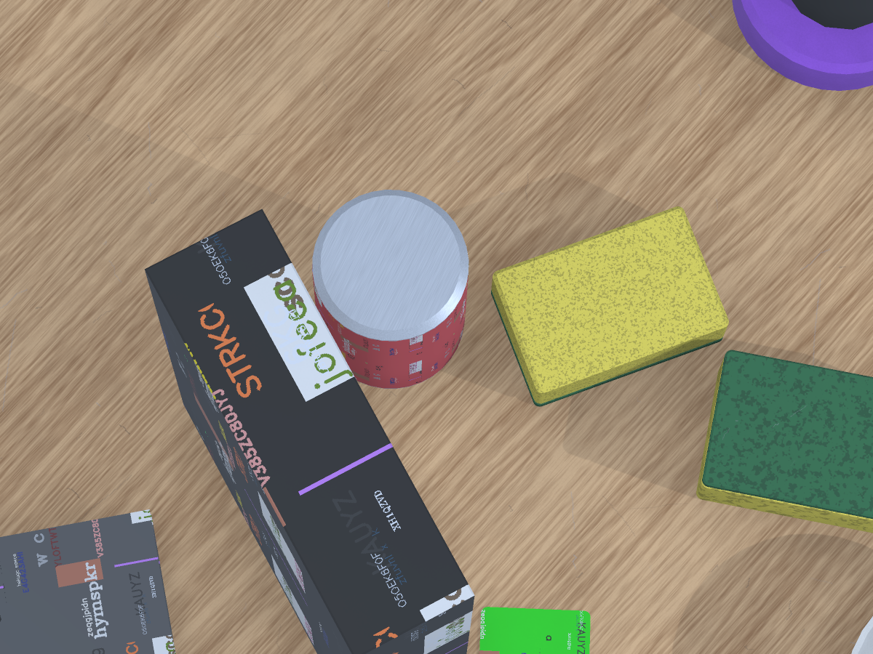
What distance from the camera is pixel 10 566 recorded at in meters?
1.627

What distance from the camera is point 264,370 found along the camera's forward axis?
4.574 feet

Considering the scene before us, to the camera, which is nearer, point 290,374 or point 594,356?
point 290,374

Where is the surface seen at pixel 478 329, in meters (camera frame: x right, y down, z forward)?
(0.021, 0.001, 1.672)

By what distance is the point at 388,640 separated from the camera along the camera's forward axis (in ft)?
4.488

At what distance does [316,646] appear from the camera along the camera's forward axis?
1605mm

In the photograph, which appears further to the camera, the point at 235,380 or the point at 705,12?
the point at 705,12

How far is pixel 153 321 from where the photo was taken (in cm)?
167.1

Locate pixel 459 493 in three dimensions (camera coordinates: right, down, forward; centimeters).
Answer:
(1.1, 8.3, 165.2)

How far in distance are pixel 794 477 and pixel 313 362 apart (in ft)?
1.050

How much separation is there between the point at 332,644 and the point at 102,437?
0.240m

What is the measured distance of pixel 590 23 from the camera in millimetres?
1712

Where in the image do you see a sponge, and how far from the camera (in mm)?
(609,306), 1641 mm

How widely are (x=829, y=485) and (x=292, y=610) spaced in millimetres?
270

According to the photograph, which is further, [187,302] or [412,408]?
[412,408]

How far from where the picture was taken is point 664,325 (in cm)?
163.9

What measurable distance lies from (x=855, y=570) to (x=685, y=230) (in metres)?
0.188

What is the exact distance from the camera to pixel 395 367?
161.4 centimetres
